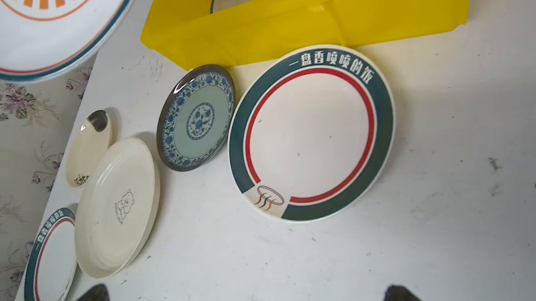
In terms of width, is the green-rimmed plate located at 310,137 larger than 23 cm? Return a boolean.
False
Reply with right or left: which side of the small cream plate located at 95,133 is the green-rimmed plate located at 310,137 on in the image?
Right.
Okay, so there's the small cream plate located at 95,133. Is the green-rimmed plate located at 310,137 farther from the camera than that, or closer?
Closer.
